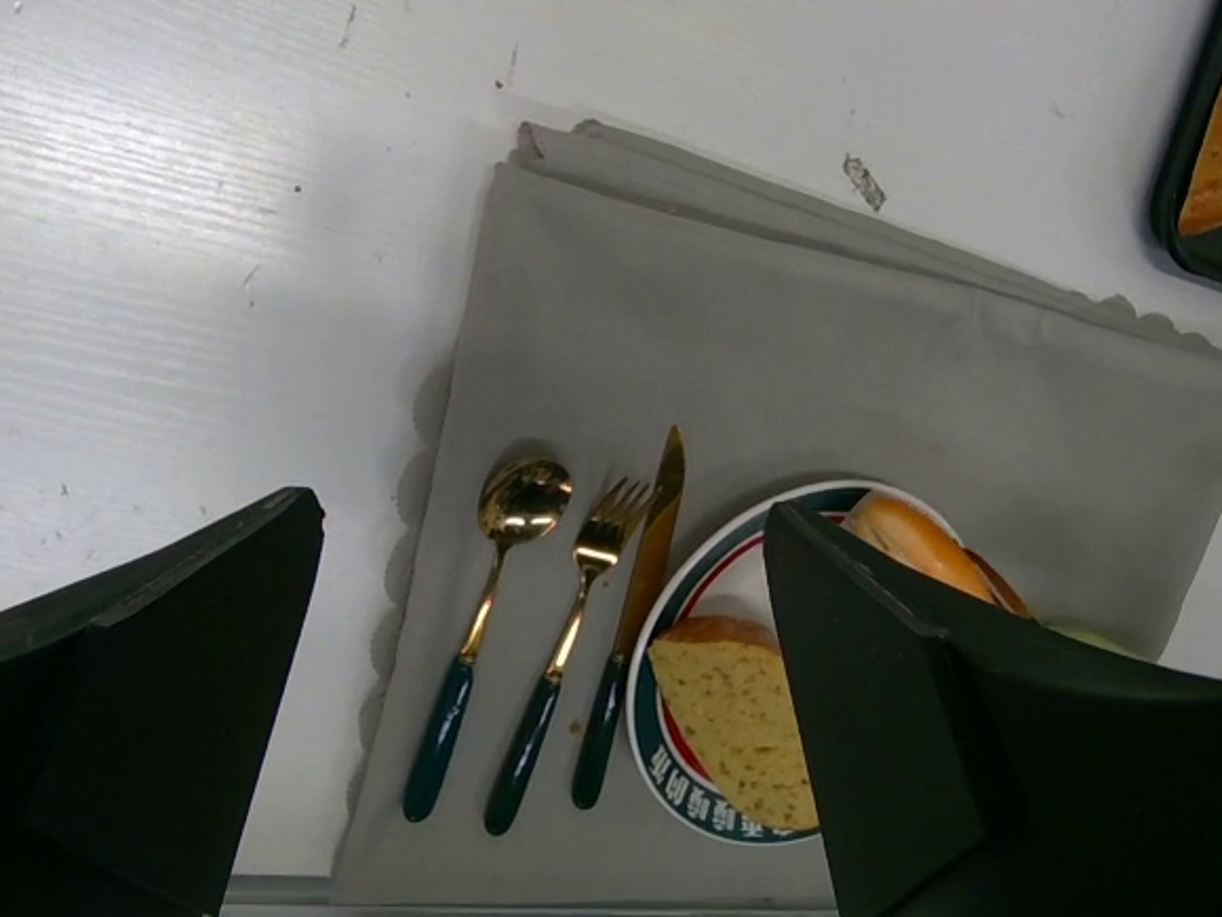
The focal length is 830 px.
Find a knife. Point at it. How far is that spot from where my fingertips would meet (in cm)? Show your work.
Where the fingertips would meet: pixel (537, 511), depth ≈ 14.9 cm
Knife: pixel (652, 553), depth ≈ 39.5 cm
Forward = object depth − fingertip depth = 39.5 − 14.9 = 24.6 cm
Right of the fingertips ≈ 4.5 cm
Down from the fingertips ≈ 4.7 cm
Straight-line distance = √(forward² + right² + down²) = √(24.6² + 4.5² + 4.7²) = 25.4 cm
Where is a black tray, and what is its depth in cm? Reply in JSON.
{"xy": [1210, 254], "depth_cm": 43.6}
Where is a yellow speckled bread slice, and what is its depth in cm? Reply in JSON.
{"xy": [719, 665], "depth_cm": 36.2}
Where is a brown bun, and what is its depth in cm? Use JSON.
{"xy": [892, 525], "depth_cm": 36.8}
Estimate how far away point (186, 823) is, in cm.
10.0
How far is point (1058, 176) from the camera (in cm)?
42.0
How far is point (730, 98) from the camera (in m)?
0.361
